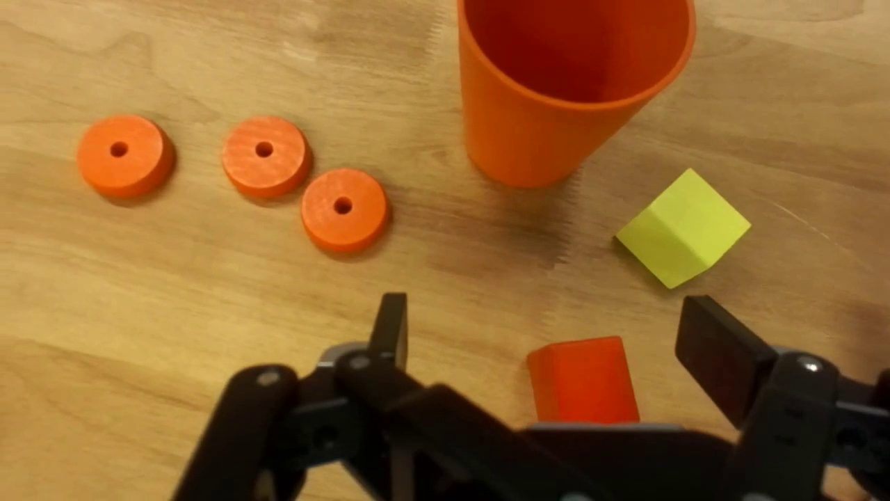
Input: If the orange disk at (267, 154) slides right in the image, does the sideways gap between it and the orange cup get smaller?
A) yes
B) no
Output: A)
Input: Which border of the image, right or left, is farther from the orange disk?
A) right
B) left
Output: A)
